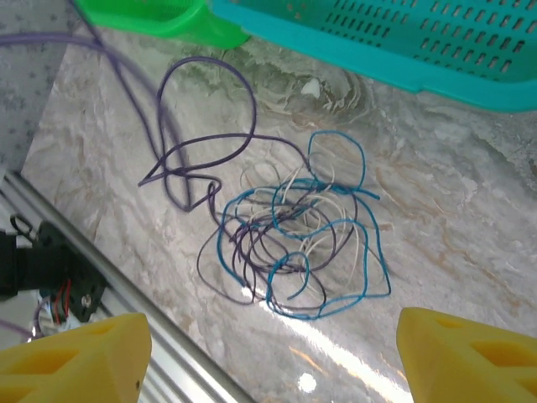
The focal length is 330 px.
Does the straight-line distance between the gripper's fingertips and the teal basket located at column 466, row 50 exceed 0.4 m? (Y/N)
N.
In image coordinates, is the green basket located at column 187, row 20 located right or left of the teal basket located at column 466, row 50?
Left.
To steer the gripper away from the green basket located at column 187, row 20, which vertical direction in the image is correct?
Down.
Suppose the gripper extends 0.5 m forward. Do the fingertips end up beyond the point level with the green basket located at column 187, row 20? (Y/N)
Y.
